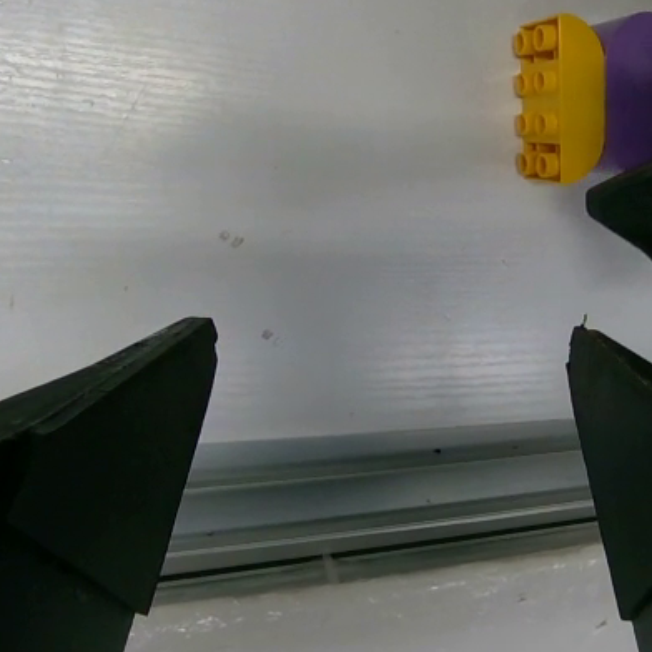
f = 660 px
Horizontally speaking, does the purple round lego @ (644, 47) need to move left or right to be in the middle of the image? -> Left.
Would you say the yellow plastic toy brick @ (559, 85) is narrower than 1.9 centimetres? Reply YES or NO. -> NO.
